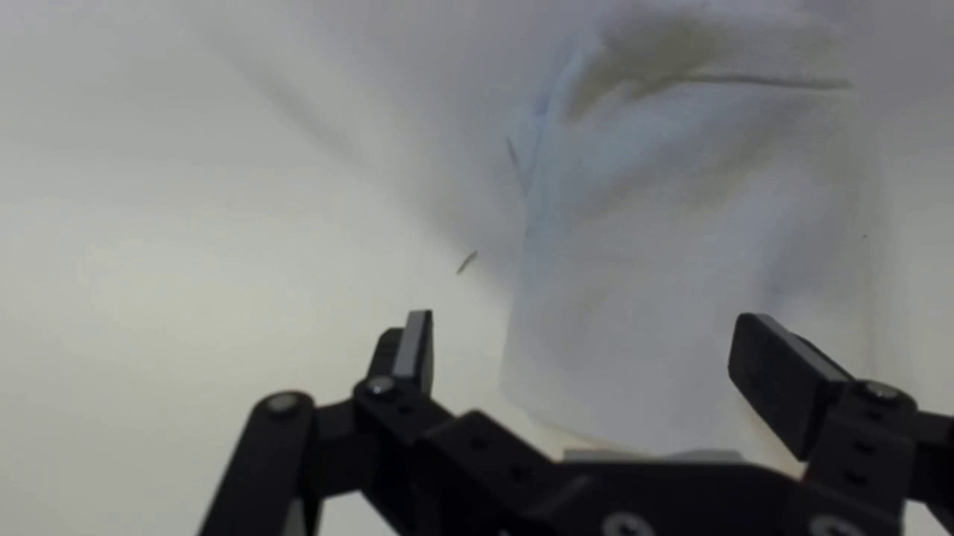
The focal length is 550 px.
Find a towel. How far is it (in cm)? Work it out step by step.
Position in the image: (700, 190)
Edge pixels: (526, 228), (878, 237)
Size in the image = √((878 - 526)² + (237 - 228)²) = 352 px
Actual size ≈ 13.1 cm
Distance from the camera = focal length · actual size / size in the image = 550 · 13.1 / 352 = 20.5 cm
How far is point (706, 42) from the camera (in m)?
0.181
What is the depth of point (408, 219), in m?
0.219
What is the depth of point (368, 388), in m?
0.114
